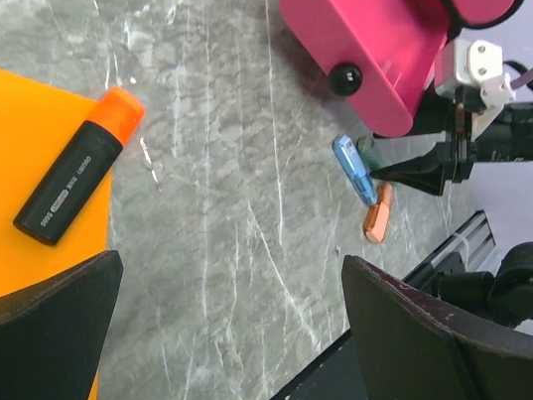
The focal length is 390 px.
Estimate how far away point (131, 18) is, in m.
0.28
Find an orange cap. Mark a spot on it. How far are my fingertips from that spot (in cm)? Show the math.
Where the fingertips would meet: pixel (230, 262), depth ≈ 14.9 cm
Orange cap: pixel (118, 113), depth ≈ 24.0 cm
Ahead = object depth - fingertip depth = 24.0 - 14.9 = 9.1 cm
Right of the fingertips ≈ -7.3 cm
Down from the fingertips ≈ -8.1 cm
Total distance = √(ahead² + right² + down²) = √(9.1² + (-7.3)² + (-8.1)²) = 14.2 cm
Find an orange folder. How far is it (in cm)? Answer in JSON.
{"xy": [1, 126], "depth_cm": 20.9}
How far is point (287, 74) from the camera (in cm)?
39.3
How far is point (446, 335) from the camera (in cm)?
7.3
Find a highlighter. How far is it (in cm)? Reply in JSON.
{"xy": [66, 186], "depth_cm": 21.2}
